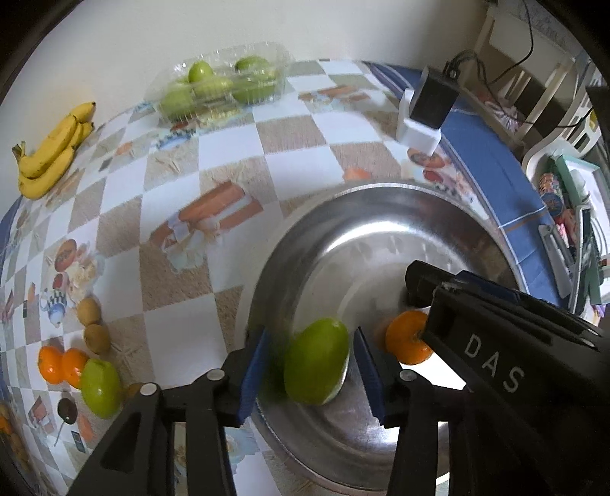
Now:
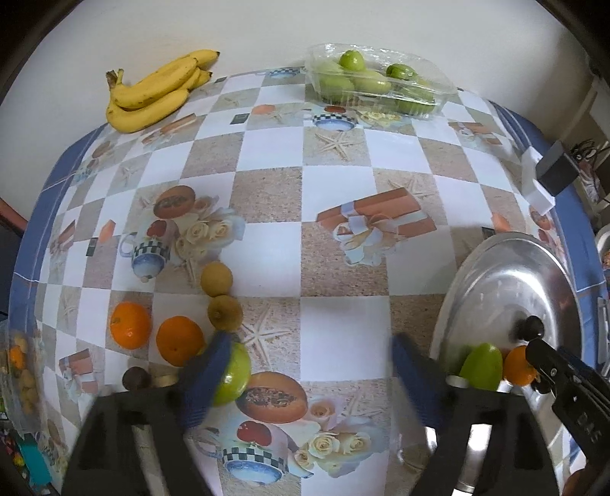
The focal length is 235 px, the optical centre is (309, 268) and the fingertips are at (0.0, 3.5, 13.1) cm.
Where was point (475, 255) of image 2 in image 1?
[291, 220]
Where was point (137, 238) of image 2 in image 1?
[48, 293]
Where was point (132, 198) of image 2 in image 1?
[42, 259]
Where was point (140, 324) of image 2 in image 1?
[56, 361]
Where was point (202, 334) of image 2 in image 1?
[87, 359]
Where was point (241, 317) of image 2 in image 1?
[110, 339]
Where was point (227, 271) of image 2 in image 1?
[93, 304]
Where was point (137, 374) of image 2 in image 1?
[64, 404]
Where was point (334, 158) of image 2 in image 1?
[167, 176]
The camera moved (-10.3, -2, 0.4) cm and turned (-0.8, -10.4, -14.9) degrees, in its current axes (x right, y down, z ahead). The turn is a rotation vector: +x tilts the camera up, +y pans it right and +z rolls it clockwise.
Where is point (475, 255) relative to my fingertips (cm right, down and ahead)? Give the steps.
Match in image 1: (291, 220)
Lens distortion: too large to triangulate
Depth ~ 14.4 cm
Right of the camera ~ 12.5 cm
Down from the camera ~ -1.0 cm
From the fingertips = (right, down, depth) - fingertips = (12.5, -1.0, 14.4) - (0.0, 3.5, 13.1) = (12.5, -4.5, 1.3) cm
If I closed now, would that point be between the fingertips? no
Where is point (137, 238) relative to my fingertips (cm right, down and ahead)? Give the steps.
Match in image 1: (48, 293)
Lens distortion: too large to triangulate
Depth ~ 19.4 cm
Right of the camera ~ -17.7 cm
Down from the camera ~ -3.1 cm
From the fingertips = (right, down, depth) - fingertips = (-17.7, -3.1, 19.4) - (0.0, 3.5, 13.1) = (-17.7, -6.6, 6.3) cm
If I closed now, would that point be between the fingertips? no
